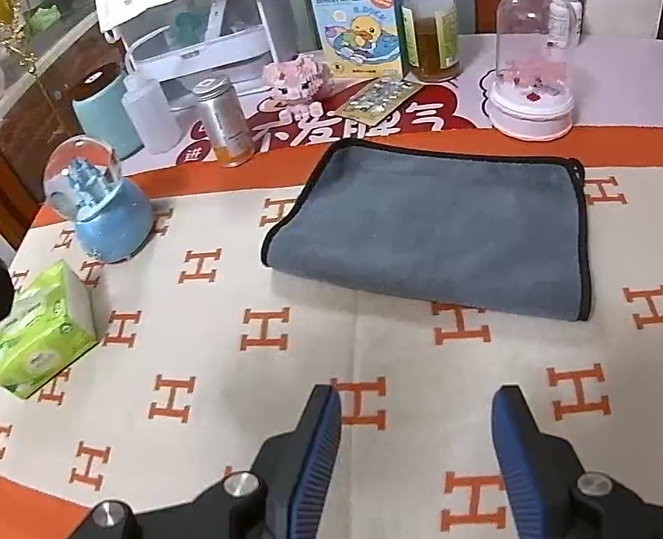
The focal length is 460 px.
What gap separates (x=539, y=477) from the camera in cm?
7.3

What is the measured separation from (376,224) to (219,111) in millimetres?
245

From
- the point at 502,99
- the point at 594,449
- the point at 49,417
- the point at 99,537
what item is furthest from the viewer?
the point at 502,99

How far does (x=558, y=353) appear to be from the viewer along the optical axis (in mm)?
327

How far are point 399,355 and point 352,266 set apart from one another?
0.290ft

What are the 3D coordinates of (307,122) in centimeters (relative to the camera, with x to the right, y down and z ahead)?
(-3.8, -19.9, 60.3)

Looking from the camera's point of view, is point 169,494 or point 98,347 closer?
point 169,494

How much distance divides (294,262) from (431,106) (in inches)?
11.87

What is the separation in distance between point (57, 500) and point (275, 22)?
668 millimetres

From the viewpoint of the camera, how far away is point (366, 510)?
0.963 ft

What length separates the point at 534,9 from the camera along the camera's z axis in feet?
1.259

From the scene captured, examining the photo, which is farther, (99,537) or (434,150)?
(434,150)

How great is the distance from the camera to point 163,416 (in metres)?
0.380

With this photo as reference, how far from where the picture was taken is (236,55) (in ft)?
2.031

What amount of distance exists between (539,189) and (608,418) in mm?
236

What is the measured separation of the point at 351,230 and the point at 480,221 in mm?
122

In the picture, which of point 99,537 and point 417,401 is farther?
point 417,401

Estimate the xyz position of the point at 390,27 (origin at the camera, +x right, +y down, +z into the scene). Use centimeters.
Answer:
(6.9, -33.2, 56.3)

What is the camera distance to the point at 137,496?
13.30 inches

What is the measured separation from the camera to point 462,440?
12.11 inches

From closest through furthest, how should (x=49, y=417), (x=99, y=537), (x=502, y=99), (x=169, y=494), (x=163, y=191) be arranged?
(x=99, y=537) < (x=169, y=494) < (x=49, y=417) < (x=502, y=99) < (x=163, y=191)

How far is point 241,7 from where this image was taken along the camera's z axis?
57.4 centimetres

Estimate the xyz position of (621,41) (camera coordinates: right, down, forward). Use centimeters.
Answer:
(48.2, -40.7, 60.5)
